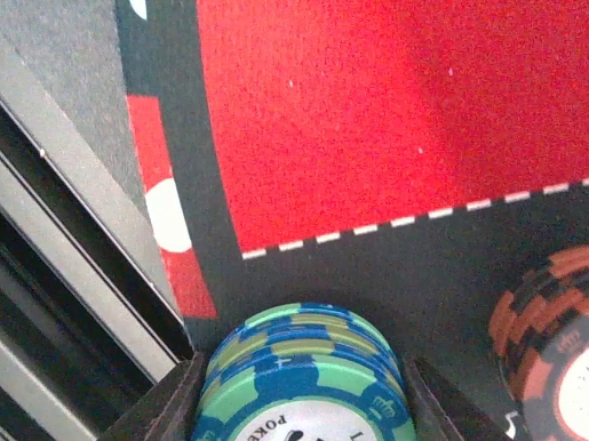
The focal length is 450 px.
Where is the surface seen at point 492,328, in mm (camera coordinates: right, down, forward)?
(42, 23, 96)

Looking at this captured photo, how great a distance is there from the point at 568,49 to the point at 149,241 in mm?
89

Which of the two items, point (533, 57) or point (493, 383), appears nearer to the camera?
point (533, 57)

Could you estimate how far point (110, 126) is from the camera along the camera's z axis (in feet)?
0.275

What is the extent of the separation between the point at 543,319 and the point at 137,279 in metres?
0.083

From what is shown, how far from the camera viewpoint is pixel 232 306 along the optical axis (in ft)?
0.309

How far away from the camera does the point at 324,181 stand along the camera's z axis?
0.284 feet

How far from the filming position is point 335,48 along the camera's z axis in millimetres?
80

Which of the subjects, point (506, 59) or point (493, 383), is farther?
point (493, 383)

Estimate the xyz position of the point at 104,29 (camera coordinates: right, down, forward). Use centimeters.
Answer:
(-3.4, -3.4, 7.9)

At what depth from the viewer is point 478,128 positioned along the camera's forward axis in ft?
0.278

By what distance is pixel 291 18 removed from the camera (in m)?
0.078

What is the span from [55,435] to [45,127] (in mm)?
73

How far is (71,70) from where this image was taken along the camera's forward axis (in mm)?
80

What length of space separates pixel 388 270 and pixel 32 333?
80 mm

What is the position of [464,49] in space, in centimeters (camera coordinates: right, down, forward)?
(3.0, -3.1, 8.0)

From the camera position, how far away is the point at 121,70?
82 millimetres

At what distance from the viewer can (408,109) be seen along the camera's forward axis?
0.273 ft

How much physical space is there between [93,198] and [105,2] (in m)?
0.038

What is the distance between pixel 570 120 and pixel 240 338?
0.074m
